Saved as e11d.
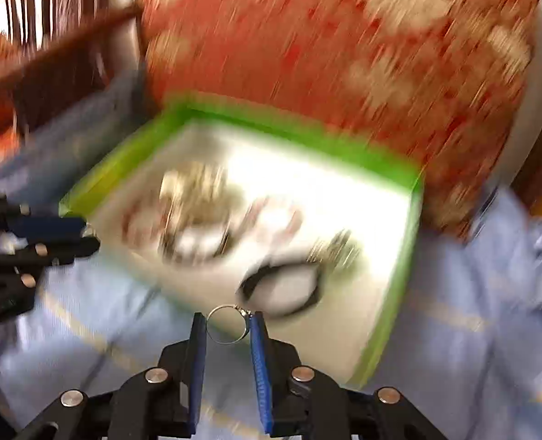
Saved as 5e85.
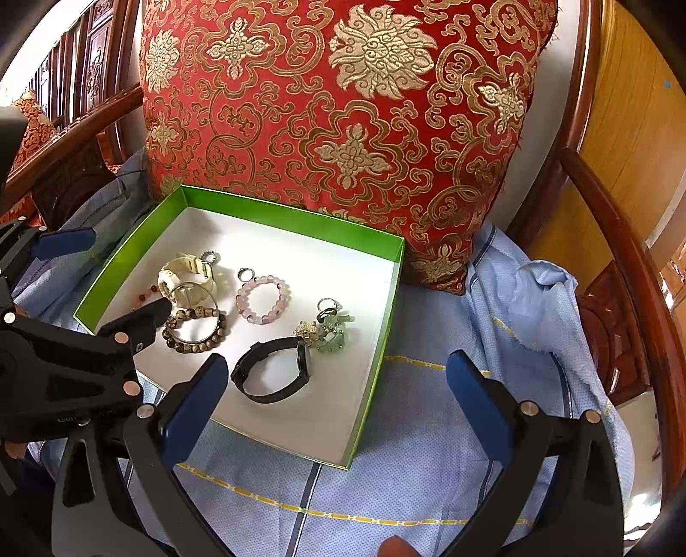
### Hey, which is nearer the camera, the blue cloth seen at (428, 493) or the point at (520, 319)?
the blue cloth seen at (428, 493)

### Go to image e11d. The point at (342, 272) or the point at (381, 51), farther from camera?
the point at (342, 272)

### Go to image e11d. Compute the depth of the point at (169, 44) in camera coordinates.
273 mm

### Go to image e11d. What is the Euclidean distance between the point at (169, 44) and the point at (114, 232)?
231 mm

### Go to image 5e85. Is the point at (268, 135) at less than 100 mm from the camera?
no

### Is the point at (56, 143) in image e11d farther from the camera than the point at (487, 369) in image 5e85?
yes

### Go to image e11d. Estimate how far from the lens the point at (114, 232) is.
274 mm

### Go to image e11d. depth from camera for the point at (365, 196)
295 mm

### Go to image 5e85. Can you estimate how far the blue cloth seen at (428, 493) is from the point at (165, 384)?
264 mm

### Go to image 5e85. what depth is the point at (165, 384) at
200 mm

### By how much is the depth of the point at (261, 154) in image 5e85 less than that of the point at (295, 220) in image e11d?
77 mm

